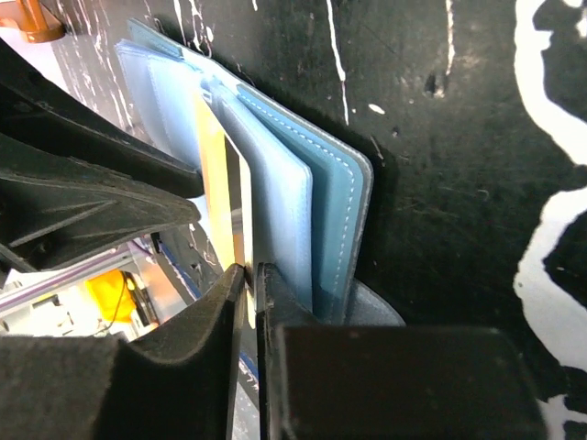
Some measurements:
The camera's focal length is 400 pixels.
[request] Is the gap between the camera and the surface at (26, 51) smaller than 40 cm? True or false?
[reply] false
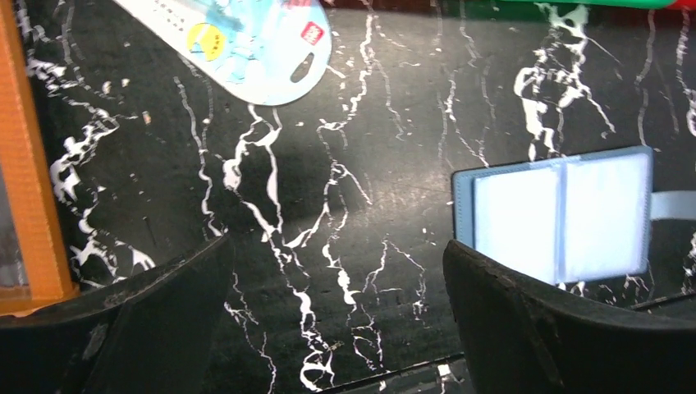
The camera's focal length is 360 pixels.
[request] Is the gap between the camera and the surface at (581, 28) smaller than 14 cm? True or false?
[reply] false
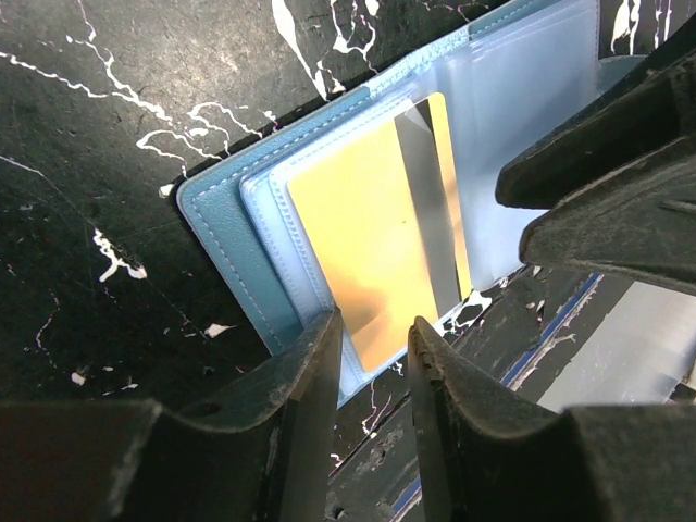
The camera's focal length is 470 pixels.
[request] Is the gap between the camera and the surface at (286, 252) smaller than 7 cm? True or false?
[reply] false
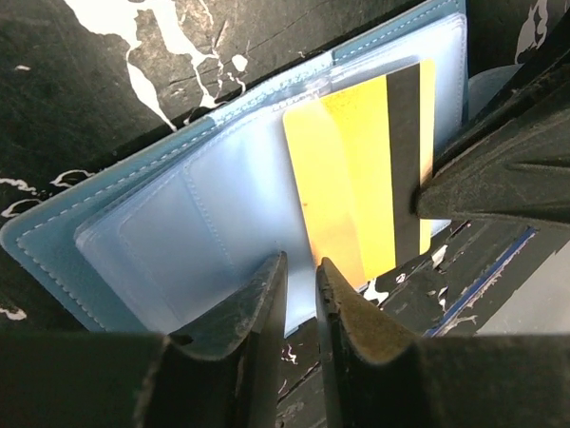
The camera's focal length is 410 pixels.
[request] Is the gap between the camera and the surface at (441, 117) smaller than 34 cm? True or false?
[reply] true
